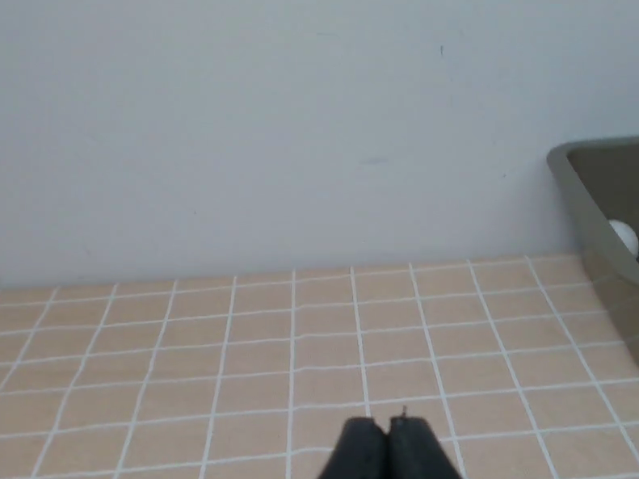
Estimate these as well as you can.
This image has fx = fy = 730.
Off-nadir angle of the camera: 64°
